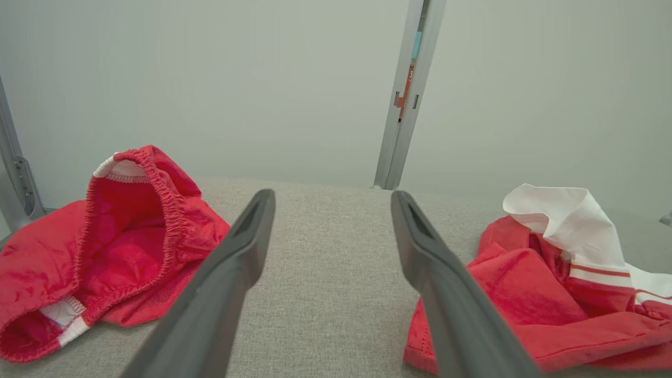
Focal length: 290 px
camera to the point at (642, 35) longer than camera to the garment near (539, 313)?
yes
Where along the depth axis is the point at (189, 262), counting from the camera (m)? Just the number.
0.268
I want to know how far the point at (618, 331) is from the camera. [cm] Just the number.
22.6
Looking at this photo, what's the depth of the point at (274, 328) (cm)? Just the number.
24.1
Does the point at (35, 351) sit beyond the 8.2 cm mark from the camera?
yes
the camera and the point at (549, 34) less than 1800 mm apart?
yes
